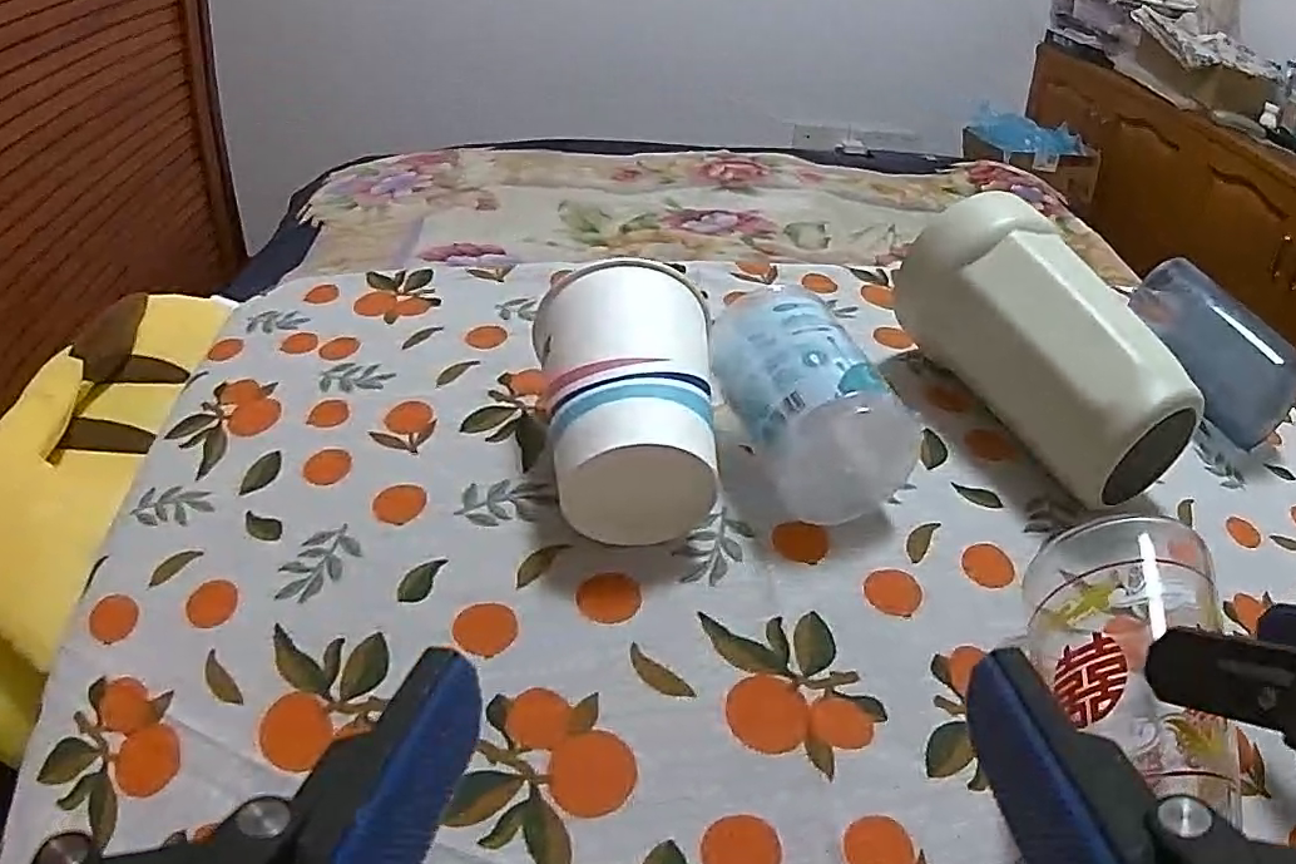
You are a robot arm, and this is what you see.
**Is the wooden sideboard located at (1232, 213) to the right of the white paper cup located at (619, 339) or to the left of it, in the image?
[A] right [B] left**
[A] right

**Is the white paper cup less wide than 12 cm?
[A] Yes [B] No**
[A] Yes

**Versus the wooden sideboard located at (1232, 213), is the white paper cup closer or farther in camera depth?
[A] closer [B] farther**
[A] closer

